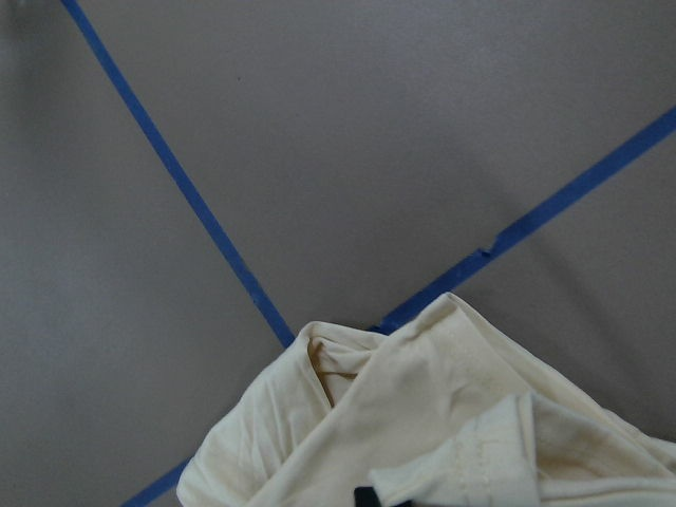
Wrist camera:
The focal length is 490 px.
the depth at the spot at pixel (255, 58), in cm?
roughly 32.0 cm
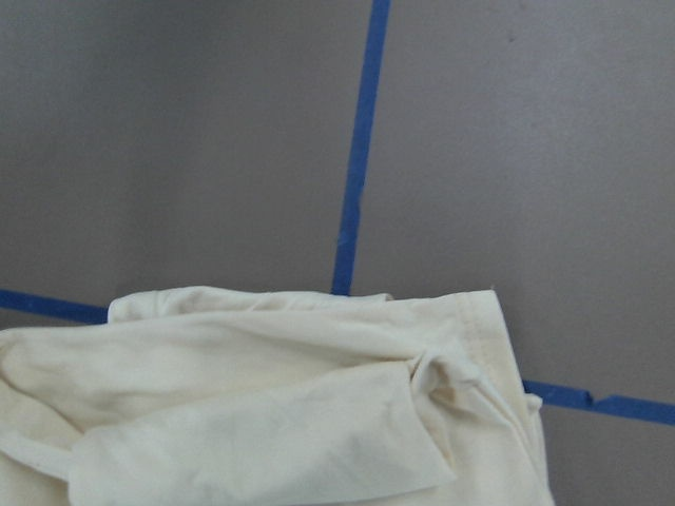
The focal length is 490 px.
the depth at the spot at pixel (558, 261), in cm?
roughly 24.9 cm
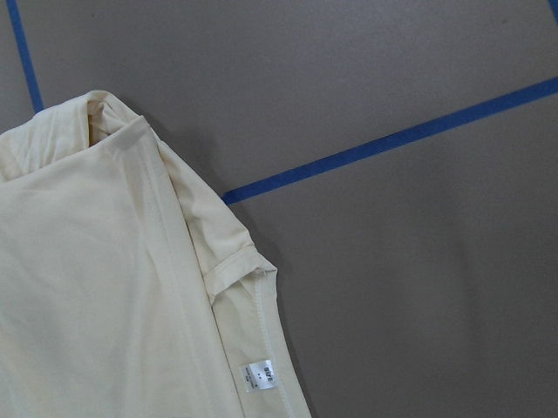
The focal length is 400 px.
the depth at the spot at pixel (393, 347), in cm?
roughly 27.8 cm
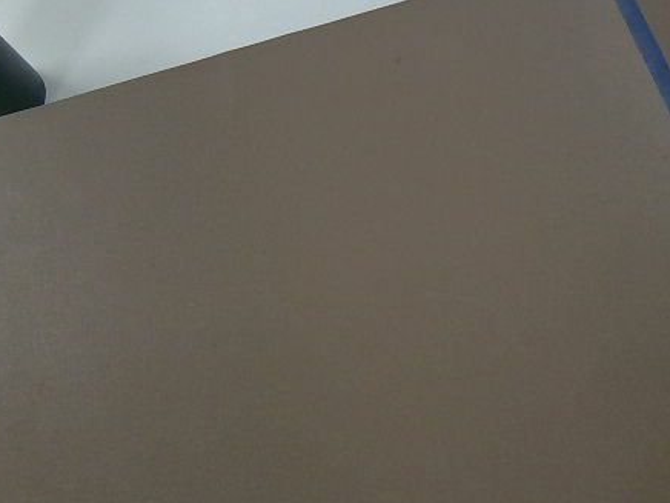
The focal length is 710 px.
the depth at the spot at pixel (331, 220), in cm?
roughly 38.1 cm
